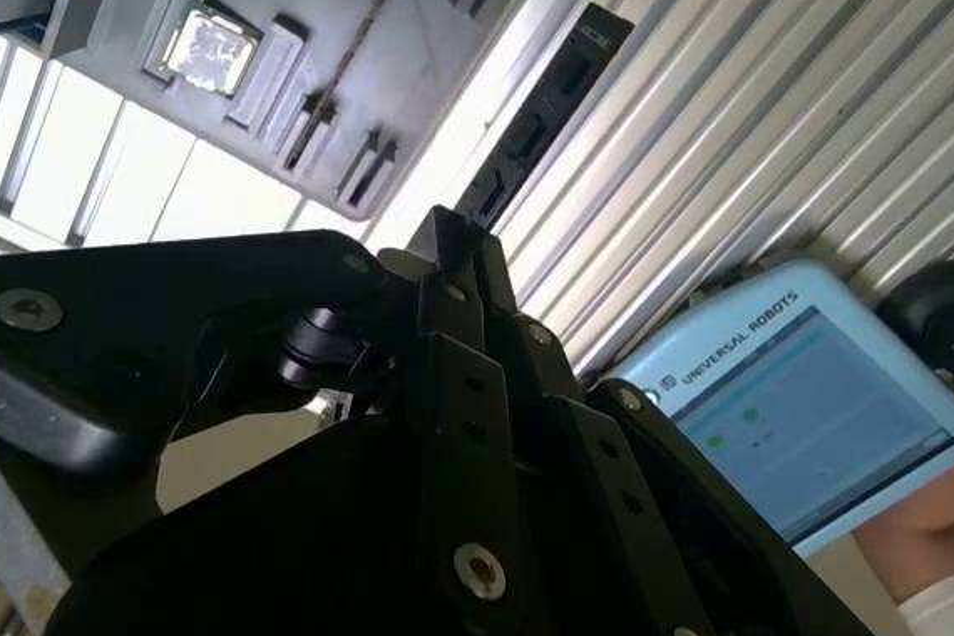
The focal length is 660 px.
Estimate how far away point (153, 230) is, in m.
0.368
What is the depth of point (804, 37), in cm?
32.7
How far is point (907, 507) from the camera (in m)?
0.657
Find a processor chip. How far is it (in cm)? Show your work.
Location: (210, 52)
Opposite edges: (175, 33), (246, 66)
Span in pixels = sqrt((246 - 175)**2 + (66 - 33)**2) = 78 px
Physical span ~ 3.4 cm
Distance = focal length * physical span / span in pixels = 660 * 3.4 / 78 = 28.8 cm
